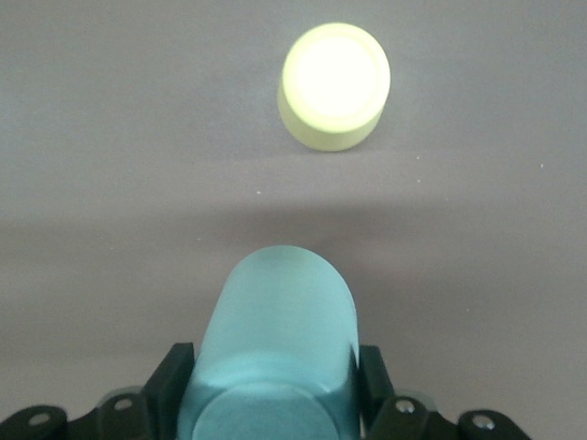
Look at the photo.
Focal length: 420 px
What's the additional depth of the yellow cup seen at 334,84 compared with the pale green cup seen at 273,352?
(A) 28 mm
(B) 90 mm
(C) 163 mm
(D) 50 mm
B
Find the distance between the yellow cup seen at 334,84 and the pale green cup seen at 273,352.
(A) 73 mm
(B) 144 mm
B
Camera distance of pixel 2,377?
(A) 346 mm
(B) 184 mm
A
